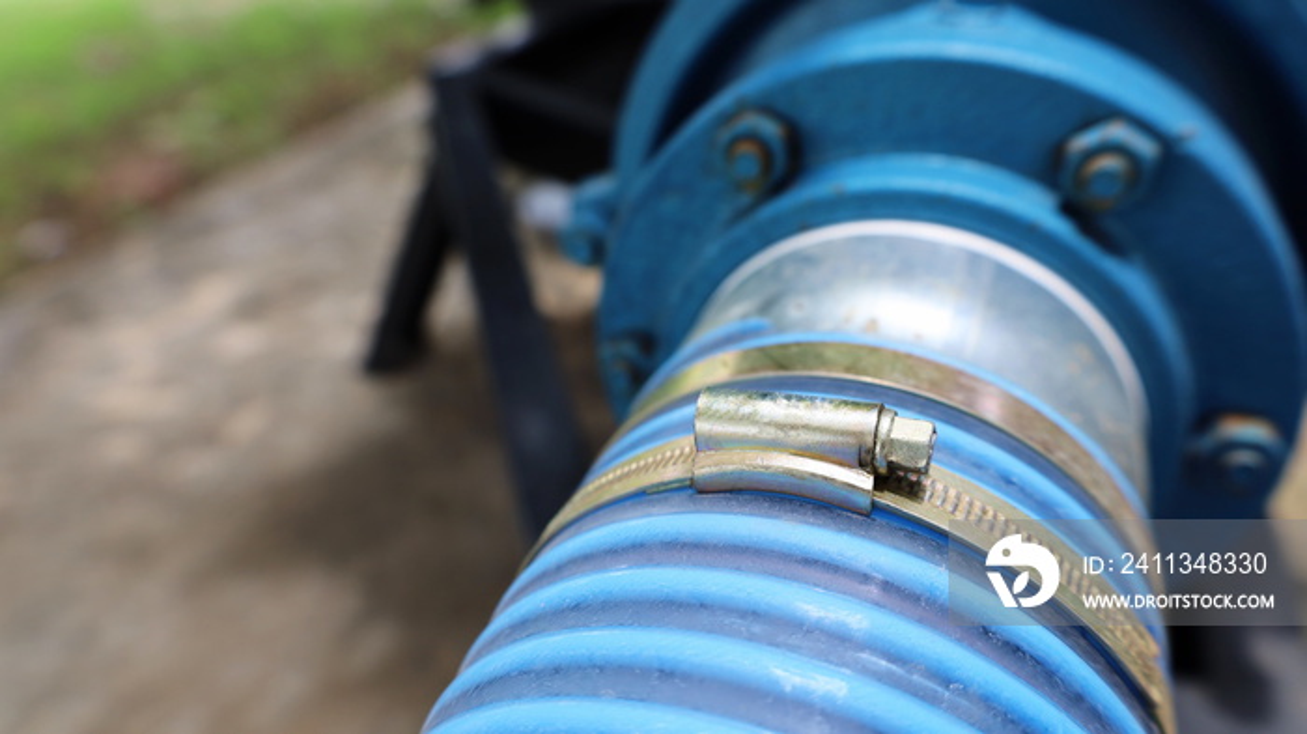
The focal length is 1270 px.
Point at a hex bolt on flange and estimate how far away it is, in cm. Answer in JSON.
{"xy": [1108, 165], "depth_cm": 30.8}
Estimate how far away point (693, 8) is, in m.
0.385
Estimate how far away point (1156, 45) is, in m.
0.344
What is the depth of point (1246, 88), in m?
0.356
